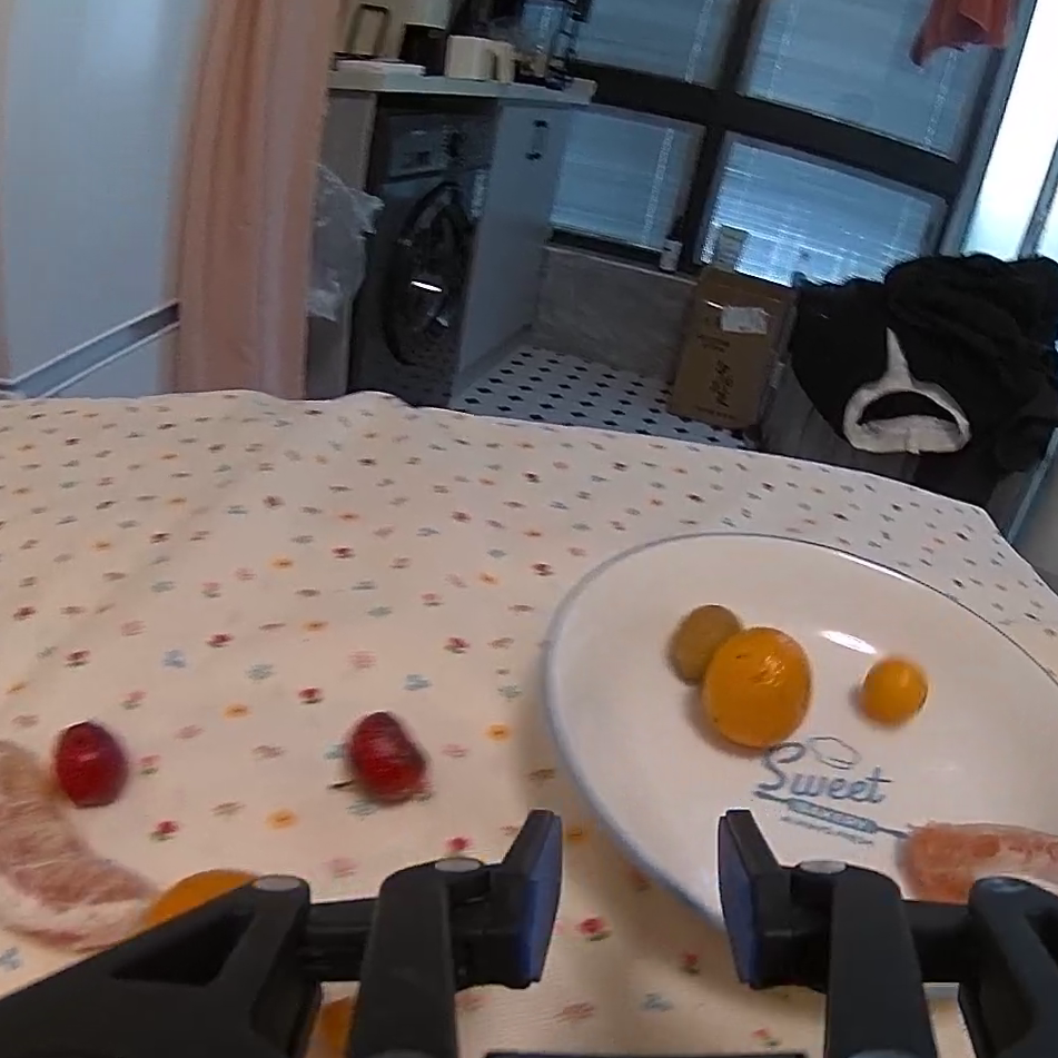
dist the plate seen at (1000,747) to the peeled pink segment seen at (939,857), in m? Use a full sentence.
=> The straight-line distance between the plate seen at (1000,747) and the peeled pink segment seen at (939,857) is 0.082 m.
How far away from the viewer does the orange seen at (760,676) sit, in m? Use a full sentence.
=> The distance from the camera to the orange seen at (760,676) is 0.275 m.
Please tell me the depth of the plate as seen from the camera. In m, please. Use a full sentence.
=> From where the picture was taken, the plate is about 0.303 m away.
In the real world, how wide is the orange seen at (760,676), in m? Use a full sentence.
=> The orange seen at (760,676) is roughly 0.037 m across.
